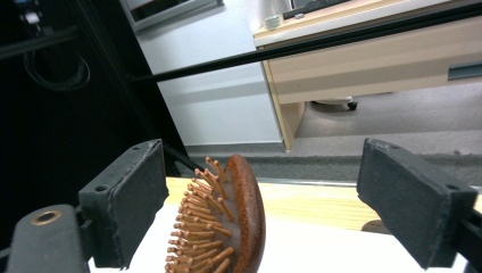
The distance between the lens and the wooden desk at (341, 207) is 37.2 centimeters.
